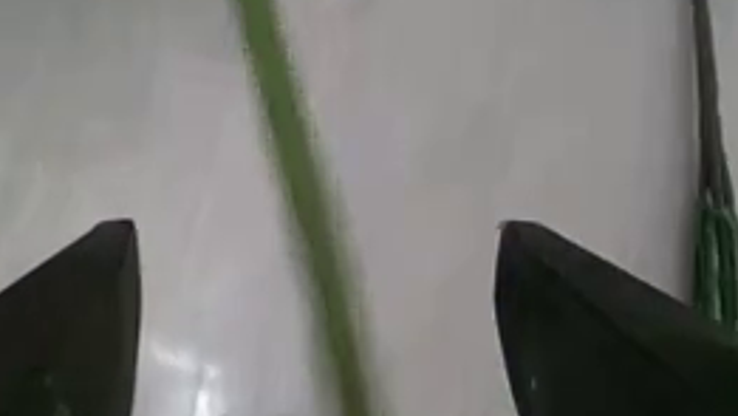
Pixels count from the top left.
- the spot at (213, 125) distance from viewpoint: 20.3 cm
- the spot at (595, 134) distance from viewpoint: 25.7 cm
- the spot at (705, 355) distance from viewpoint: 7.9 cm
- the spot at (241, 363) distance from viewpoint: 19.1 cm
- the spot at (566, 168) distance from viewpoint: 24.9 cm
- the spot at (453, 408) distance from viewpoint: 21.2 cm
